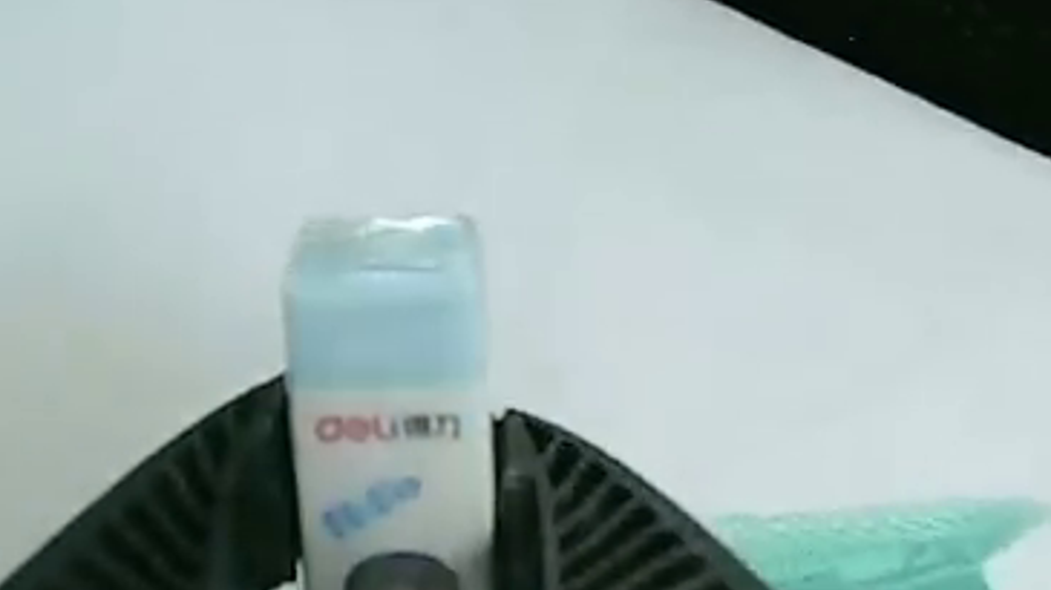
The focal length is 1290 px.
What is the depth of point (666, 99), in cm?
45.0
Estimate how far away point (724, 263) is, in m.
0.413
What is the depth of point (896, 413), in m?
0.386
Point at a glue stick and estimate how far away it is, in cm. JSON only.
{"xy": [387, 295], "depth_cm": 12.1}
